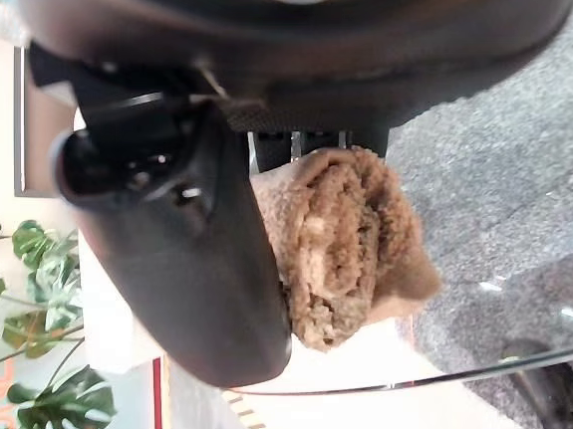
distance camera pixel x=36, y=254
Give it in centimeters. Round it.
111 centimeters
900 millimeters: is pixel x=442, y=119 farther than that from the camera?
Nope
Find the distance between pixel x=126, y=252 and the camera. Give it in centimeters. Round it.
6 centimeters
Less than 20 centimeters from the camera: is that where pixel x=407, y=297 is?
Yep
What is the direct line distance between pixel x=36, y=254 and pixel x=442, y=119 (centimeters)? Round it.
136 centimeters
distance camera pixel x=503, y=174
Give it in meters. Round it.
0.41 meters
